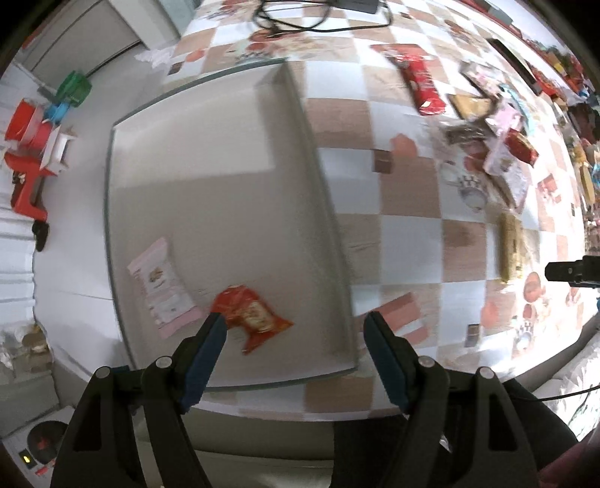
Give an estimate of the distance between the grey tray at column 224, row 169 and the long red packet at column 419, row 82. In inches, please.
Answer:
11.6
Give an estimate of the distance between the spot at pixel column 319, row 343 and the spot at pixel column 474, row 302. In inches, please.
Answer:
8.3
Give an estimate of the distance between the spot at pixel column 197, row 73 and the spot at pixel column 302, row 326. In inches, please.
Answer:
14.3
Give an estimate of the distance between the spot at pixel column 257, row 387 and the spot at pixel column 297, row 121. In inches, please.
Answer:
12.1
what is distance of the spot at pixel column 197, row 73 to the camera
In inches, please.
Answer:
9.0
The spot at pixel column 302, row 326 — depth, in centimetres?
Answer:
23.1
